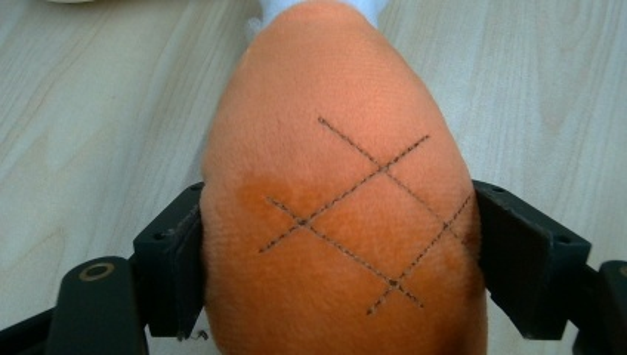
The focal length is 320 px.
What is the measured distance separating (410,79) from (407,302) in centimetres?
5.3

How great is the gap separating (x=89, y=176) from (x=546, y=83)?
188 mm

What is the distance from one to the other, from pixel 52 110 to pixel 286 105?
109 millimetres

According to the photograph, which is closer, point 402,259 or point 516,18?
point 402,259

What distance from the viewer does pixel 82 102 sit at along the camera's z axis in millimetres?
124

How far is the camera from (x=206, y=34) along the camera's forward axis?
0.13 metres

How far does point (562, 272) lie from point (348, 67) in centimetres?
6.2

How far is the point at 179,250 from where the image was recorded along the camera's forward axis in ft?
0.22

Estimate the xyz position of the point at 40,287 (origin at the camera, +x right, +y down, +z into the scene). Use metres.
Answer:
(-0.095, 0.039, 0.112)

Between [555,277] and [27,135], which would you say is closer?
[555,277]

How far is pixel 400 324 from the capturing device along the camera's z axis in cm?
6.7

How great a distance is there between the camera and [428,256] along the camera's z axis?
7.0cm

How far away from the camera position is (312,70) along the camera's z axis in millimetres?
74

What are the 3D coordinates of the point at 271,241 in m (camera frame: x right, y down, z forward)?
(-0.008, 0.014, 0.067)

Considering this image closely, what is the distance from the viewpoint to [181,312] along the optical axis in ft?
0.22

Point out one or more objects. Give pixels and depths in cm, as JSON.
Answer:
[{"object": "orange plush", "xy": [336, 169], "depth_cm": 6.7}]

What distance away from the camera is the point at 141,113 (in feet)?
0.41
